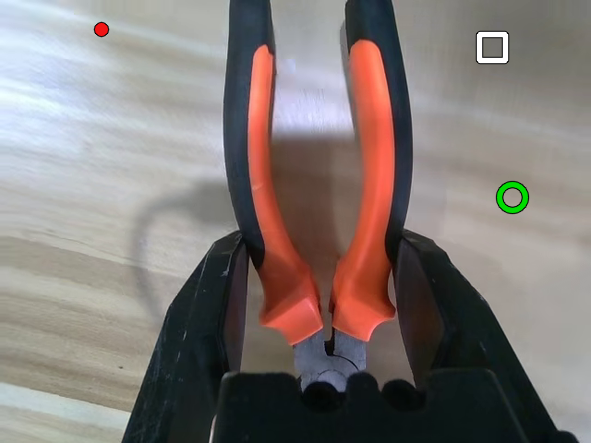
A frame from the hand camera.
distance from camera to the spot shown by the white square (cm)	11.5
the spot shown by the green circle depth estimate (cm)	11.9
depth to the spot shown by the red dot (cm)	12.2
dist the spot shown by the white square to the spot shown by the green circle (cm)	4.8
